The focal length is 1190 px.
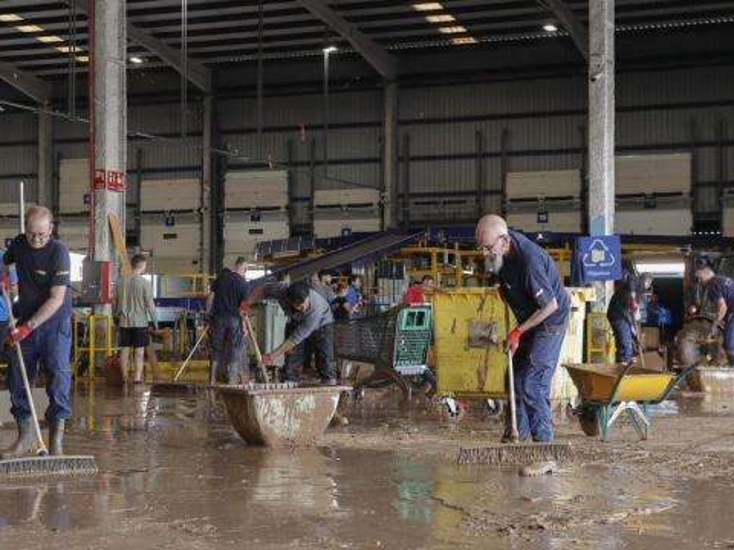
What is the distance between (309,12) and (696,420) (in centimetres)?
2022

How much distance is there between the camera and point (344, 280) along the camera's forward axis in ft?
69.3

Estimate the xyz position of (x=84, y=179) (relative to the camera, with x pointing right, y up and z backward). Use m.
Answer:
(-8.39, 2.84, -35.27)

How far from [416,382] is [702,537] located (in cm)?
701

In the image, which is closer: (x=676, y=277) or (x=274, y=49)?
(x=676, y=277)

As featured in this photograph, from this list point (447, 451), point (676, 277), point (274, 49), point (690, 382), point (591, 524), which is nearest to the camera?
point (591, 524)

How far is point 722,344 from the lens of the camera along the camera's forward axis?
1707cm

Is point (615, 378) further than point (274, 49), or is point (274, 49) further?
point (274, 49)

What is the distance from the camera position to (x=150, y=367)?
18084mm

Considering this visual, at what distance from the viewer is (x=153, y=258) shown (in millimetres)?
34704

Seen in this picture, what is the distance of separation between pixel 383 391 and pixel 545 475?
764cm

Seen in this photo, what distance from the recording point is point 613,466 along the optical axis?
7.91 metres

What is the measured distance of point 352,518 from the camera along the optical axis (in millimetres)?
5968

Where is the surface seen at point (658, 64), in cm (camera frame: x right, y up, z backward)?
(754, 544, -3091)

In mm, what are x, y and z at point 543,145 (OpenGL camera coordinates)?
(4742, 3470, -32017)

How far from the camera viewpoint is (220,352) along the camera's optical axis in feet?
44.3

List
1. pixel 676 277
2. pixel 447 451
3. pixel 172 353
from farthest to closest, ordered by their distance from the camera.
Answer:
1. pixel 676 277
2. pixel 172 353
3. pixel 447 451

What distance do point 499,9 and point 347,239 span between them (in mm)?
8254

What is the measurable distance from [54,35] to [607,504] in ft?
92.3

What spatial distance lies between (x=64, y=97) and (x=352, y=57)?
29.9ft

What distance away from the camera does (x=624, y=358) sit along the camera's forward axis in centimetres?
1558

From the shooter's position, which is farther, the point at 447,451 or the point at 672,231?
the point at 672,231

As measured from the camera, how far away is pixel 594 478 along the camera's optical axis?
7319mm
